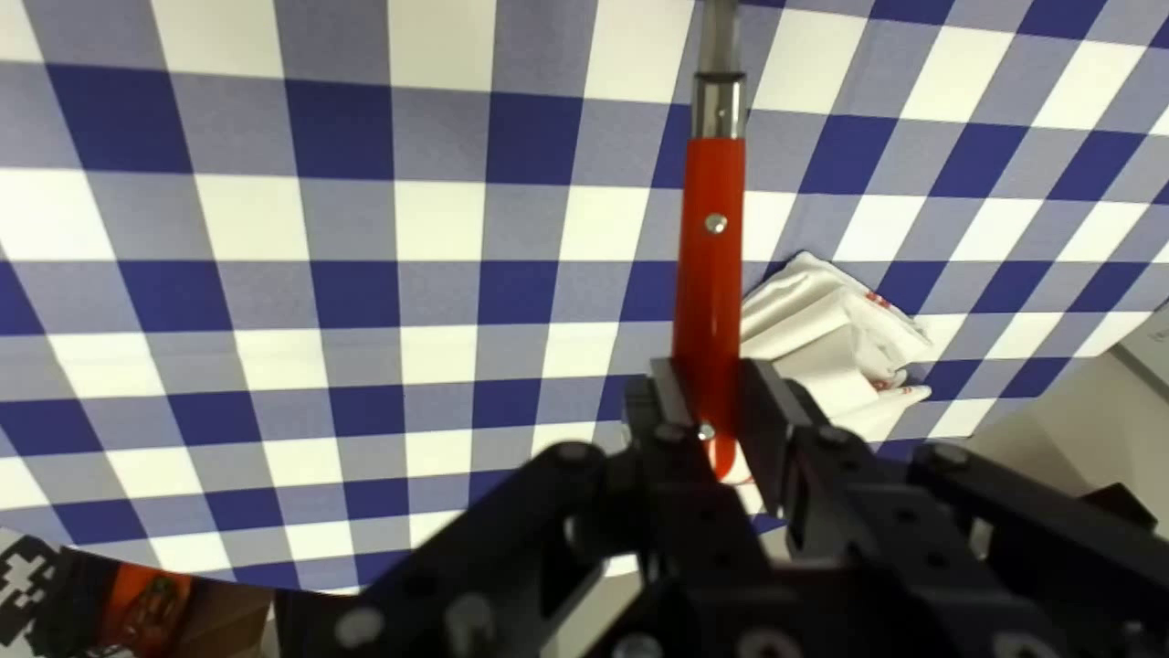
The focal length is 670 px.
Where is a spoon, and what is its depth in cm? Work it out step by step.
Pixel: (710, 274)
Opposite edges: (680, 236), (743, 239)
Size in the image = sqrt((743 - 680)**2 + (239 - 236)**2) = 63 px
True size ~ 1.5 cm
Distance from the camera = focal length * true size / size in the image = 670 * 1.5 / 63 = 16.0 cm
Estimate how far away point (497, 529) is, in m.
0.098
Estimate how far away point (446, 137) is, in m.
0.294
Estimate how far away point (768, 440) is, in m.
0.141
